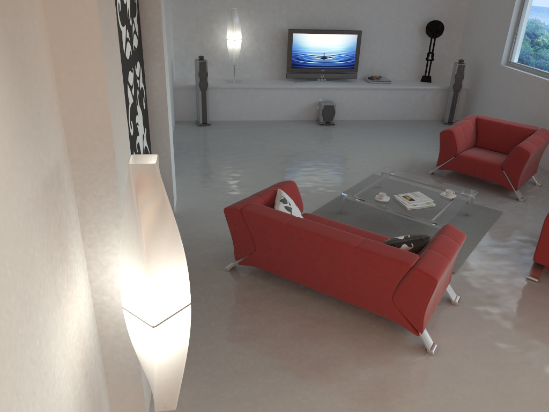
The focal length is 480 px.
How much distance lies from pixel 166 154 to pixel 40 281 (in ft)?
11.3

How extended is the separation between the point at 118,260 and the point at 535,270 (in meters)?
3.81

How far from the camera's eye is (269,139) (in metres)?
7.85

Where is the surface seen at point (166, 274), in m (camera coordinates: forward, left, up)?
(2.06, 0.47, -0.30)

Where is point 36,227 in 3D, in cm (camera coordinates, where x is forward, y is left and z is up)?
(170, 85, -8)

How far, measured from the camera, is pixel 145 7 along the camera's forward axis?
4405 millimetres

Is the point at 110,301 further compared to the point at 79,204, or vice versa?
the point at 110,301

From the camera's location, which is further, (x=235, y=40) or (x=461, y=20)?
(x=461, y=20)

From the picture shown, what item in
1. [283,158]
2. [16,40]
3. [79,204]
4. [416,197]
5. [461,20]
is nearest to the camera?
[16,40]

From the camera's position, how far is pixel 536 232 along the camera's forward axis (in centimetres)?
524

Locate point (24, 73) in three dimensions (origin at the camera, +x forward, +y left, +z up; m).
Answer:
(1.63, 0.86, 0.45)

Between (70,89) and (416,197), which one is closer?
(70,89)

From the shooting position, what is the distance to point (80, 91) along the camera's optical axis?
6.51 feet

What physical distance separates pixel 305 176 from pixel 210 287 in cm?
275

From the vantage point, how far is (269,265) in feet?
13.2

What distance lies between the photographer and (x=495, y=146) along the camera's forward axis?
653 cm

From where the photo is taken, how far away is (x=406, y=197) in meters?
5.16

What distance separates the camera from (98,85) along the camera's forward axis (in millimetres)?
1984

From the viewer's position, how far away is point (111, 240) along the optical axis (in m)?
2.31

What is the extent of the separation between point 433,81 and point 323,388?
770cm

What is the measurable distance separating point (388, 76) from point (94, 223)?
8.21 m

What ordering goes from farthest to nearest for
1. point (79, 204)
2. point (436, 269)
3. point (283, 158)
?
point (283, 158) > point (436, 269) > point (79, 204)

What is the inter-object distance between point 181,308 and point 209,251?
96.7 inches
